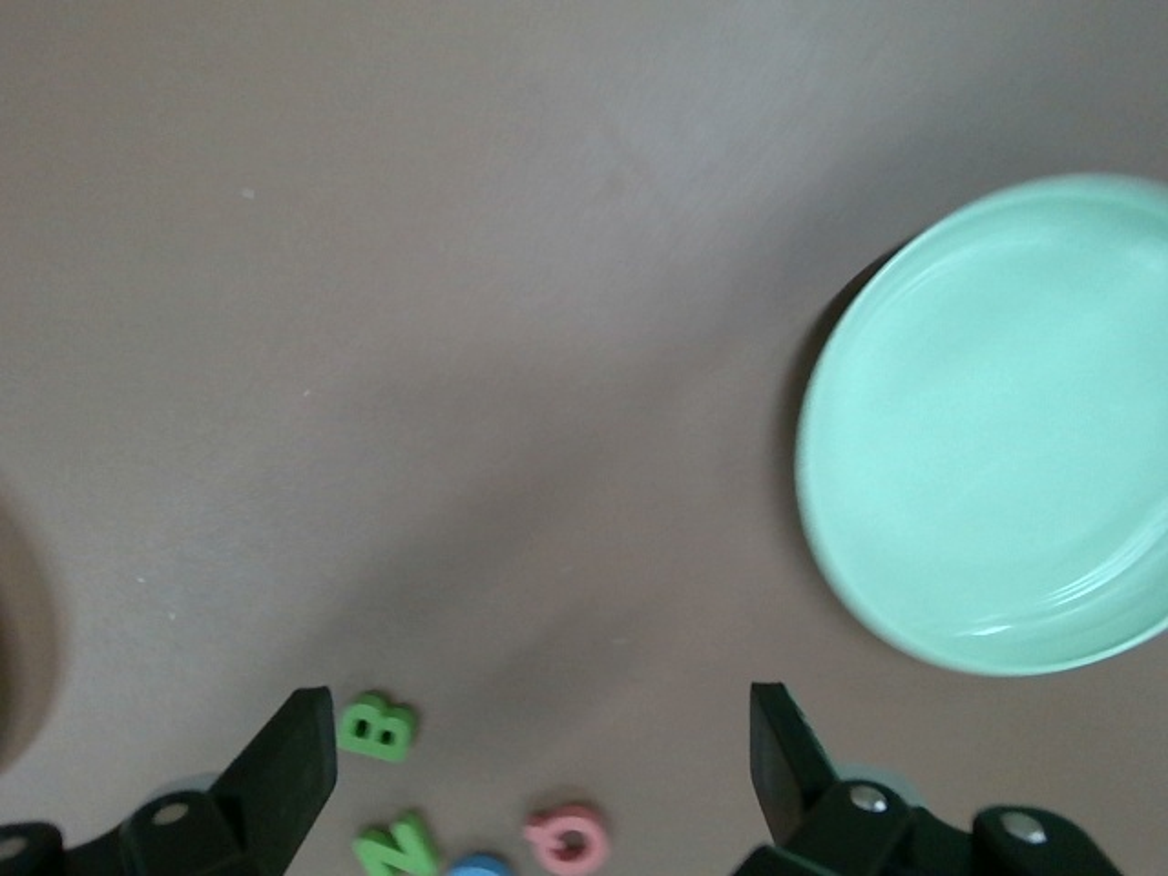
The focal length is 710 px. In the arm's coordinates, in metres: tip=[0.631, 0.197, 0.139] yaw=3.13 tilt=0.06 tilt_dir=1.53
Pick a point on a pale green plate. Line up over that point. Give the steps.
Pale green plate: at (995, 422)
Going straight down, the gripper lands at: (560, 519)
Error right in the image ≈ 0.187 m
Error up in the image ≈ 0.041 m
Image right, in the arm's axes = (cos(yaw), sin(yaw)) = (cos(3.13), sin(3.13)) = (-1.000, 0.012)
Image up, in the arm's axes = (-sin(yaw), cos(yaw)) = (-0.012, -1.000)
Move = error right × image right + error up × image up = 0.187 × (-1.000, 0.012) + 0.041 × (-0.012, -1.000) = (-0.187, -0.039) m
Target = tip + move = (0.631, 0.197) + (-0.187, -0.039) = (0.444, 0.158) m
Length of the move = √((-0.187)² + (-0.039)²) = 0.191 m
Lined up to begin with (within 0.02 m)? 0.191 ≥ 0.02, so no
